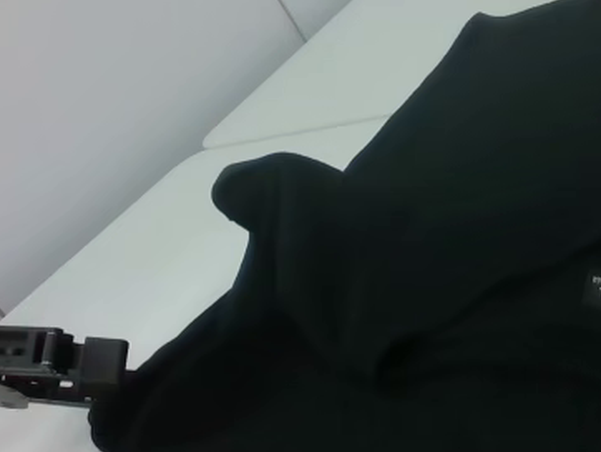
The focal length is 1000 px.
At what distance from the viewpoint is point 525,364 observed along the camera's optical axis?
13.62 inches

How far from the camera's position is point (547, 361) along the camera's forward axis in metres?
0.340

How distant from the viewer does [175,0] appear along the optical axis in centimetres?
92.7

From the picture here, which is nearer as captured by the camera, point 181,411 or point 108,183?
point 181,411

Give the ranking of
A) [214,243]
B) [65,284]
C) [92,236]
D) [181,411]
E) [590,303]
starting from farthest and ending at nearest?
1. [92,236]
2. [65,284]
3. [214,243]
4. [181,411]
5. [590,303]

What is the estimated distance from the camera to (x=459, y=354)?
0.376 meters

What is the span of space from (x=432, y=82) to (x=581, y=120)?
171mm

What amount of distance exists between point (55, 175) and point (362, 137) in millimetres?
330

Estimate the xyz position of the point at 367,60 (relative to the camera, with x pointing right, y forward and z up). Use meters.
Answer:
(0.053, 0.795, 0.131)

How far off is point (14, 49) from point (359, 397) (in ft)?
1.874

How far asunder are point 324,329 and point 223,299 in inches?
3.47

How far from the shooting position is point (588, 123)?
1.537 ft

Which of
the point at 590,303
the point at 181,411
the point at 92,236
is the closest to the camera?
the point at 590,303

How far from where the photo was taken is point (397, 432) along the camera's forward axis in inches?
14.10

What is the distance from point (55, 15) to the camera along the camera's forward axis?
0.871 metres

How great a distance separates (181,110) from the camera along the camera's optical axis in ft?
3.064

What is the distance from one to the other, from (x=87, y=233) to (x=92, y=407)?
41.8cm

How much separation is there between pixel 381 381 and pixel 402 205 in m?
0.130

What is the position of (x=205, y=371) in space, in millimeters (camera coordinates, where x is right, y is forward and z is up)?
(-45, 476, -69)

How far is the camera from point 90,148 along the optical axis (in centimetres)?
88.9

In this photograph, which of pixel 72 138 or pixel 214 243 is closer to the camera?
pixel 214 243

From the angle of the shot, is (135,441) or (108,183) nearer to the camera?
(135,441)

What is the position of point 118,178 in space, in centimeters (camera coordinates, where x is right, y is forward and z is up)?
(-16.1, 90.4, 4.2)
